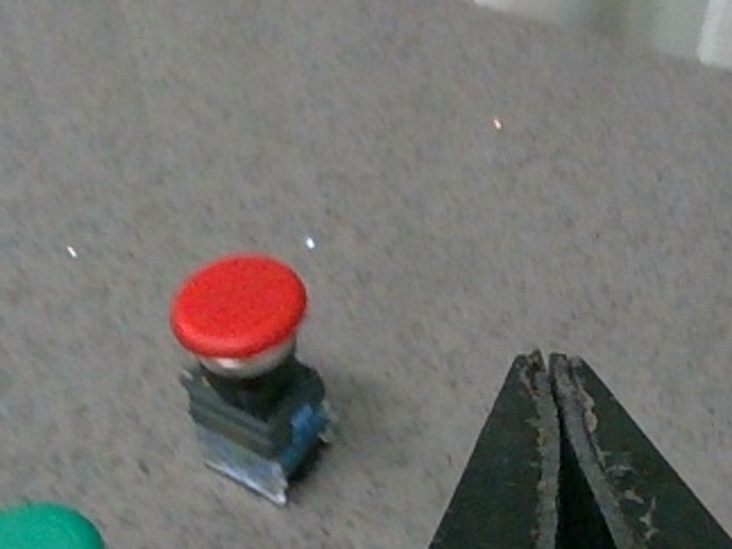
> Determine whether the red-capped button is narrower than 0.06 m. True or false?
true
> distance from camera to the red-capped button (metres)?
0.254 m
